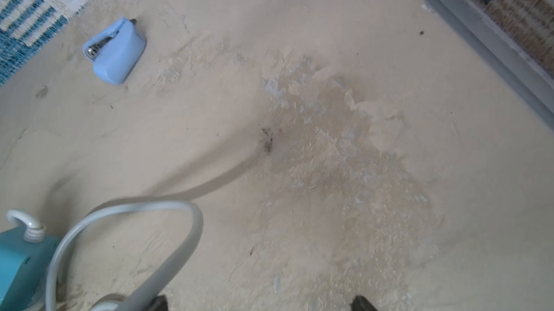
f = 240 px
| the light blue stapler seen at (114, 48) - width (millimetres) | 59 |
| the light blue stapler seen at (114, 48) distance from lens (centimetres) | 23.6 |
